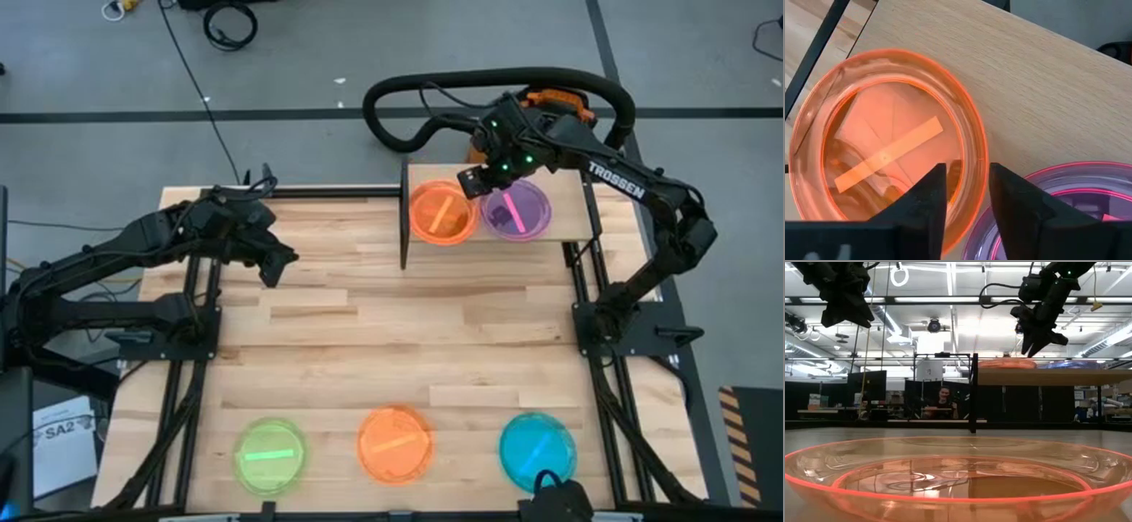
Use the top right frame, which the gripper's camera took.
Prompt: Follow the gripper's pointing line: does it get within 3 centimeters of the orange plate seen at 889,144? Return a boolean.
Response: False

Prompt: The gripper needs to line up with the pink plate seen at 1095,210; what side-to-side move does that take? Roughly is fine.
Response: 8 centimeters right.

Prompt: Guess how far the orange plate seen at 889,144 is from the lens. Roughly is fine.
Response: Maybe 18 centimeters.

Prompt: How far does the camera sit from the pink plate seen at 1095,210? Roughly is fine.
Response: Estimated at 14 centimeters.

